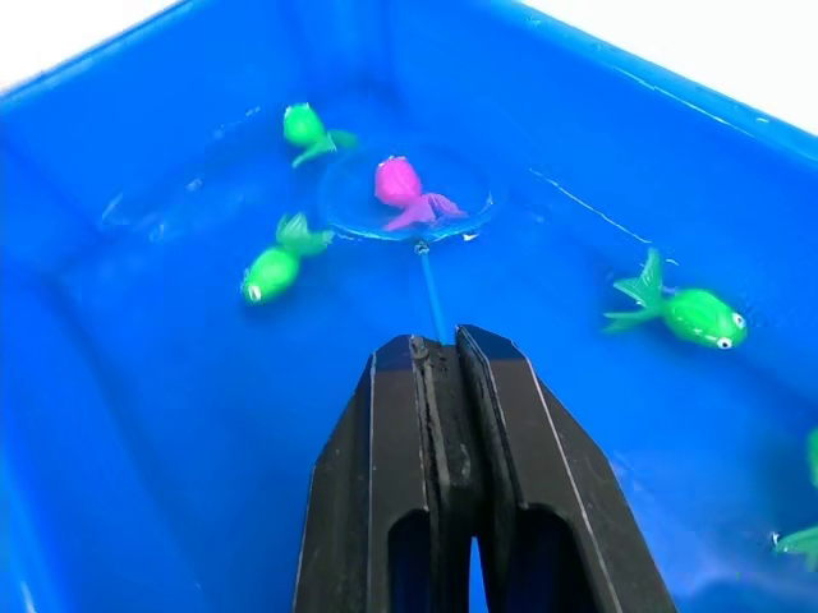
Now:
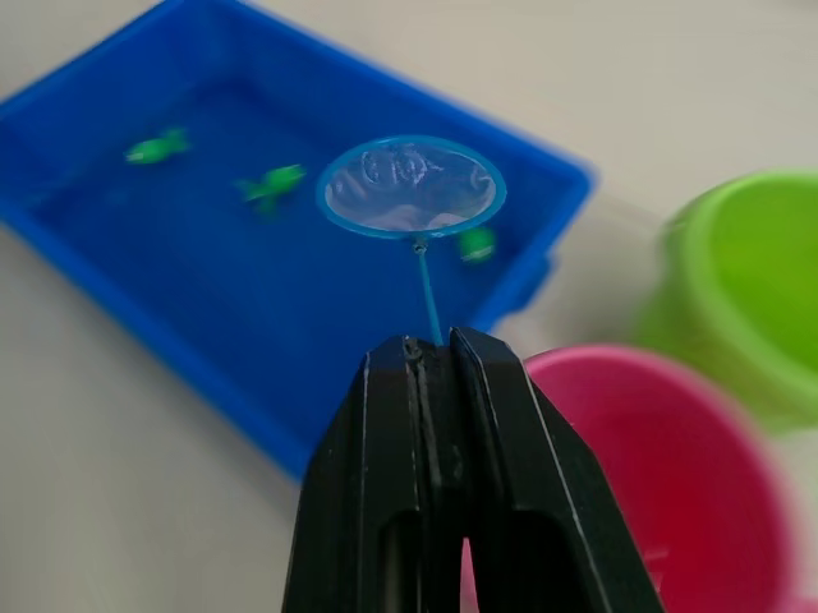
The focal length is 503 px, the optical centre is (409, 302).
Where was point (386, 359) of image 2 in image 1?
on the gripper
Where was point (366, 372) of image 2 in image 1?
on the gripper
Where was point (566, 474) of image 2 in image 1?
on the gripper
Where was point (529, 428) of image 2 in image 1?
on the gripper
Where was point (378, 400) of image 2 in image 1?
on the gripper
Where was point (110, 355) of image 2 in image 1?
out of view
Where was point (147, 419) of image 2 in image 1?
out of view
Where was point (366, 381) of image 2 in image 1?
on the gripper
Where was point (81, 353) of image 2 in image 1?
out of view
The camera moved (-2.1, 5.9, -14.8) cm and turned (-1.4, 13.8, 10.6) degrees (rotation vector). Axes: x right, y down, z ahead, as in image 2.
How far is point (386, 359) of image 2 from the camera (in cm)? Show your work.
Match in image 1: it moves with the camera, so can't triangulate
Depth ≈ 7.4 cm
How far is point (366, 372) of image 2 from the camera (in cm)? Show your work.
Match in image 1: it moves with the camera, so can't triangulate
Depth ≈ 7.0 cm
